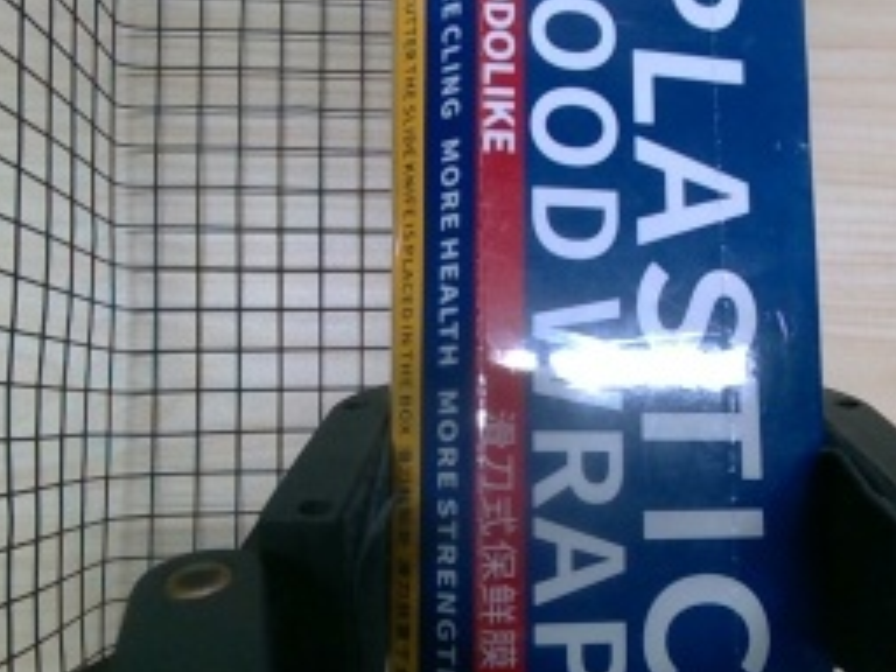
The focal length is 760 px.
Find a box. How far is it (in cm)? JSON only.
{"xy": [610, 670], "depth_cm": 7.6}
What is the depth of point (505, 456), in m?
0.078
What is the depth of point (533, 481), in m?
0.078
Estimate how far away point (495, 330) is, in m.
0.080
